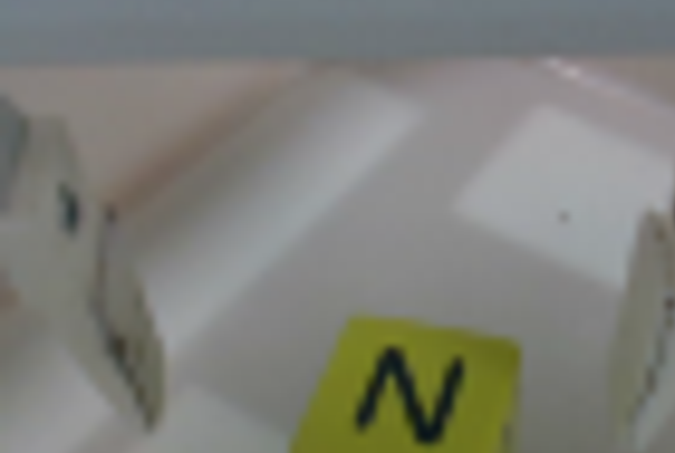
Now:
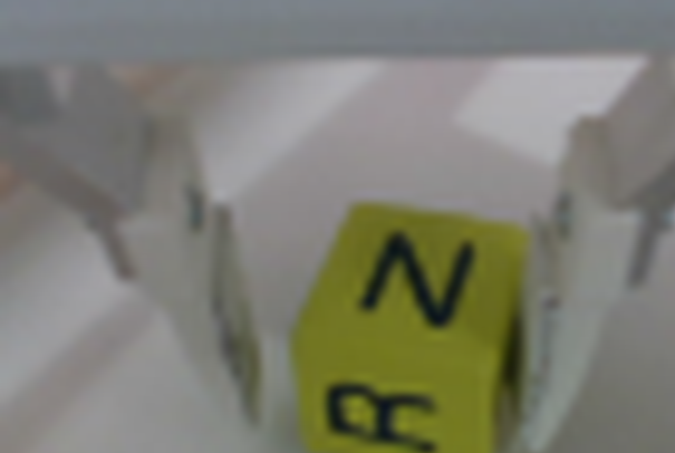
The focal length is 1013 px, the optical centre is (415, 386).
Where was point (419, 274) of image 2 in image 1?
[410, 390]
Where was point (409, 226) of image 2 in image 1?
[402, 342]
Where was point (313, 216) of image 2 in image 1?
[316, 313]
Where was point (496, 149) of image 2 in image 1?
[493, 243]
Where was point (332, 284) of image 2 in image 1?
[329, 400]
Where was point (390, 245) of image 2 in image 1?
[383, 361]
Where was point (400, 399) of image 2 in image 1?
out of view
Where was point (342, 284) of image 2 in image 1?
[338, 400]
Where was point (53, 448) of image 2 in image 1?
out of view
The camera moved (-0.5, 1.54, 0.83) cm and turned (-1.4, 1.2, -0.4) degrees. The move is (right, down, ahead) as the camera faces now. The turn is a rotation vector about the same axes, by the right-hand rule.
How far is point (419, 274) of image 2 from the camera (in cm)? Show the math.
In image 1: (410, 390)
Lens distortion: small
With the camera's turn undone = (410, 390) rotated by (1.4, -1.2, 0.4) degrees = (389, 365)
Disparity in y = 365 - 274 = 91 px
Pixels from centre = 365 - 386 = -21 px
Depth = (focal length * move down - pixels from centre * move ahead) / disparity = (1013 * 1.54 - (-21) * 0.83) / 91 = (1560.02 - (-17.43)) / 91 = 1577.45 / 91 = 17.3 cm
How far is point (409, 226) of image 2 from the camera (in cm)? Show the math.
In image 1: (402, 342)
Lens distortion: small
With the camera's turn undone = (402, 342) rotated by (1.4, -1.2, 0.4) degrees = (381, 317)
Disparity in y = 317 - 226 = 91 px
Pixels from centre = 317 - 386 = -69 px
Depth = (focal length * move down - pixels from centre * move ahead) / disparity = (1013 * 1.54 - (-69) * 0.83) / 91 = (1560.02 - (-57.27)) / 91 = 1617.29 / 91 = 17.8 cm
